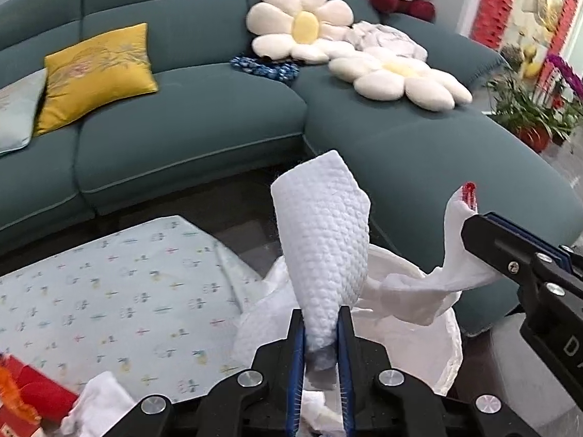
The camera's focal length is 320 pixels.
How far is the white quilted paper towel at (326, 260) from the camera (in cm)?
13.7
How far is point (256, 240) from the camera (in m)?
1.04
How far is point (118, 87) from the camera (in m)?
0.74
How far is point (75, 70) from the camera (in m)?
0.69
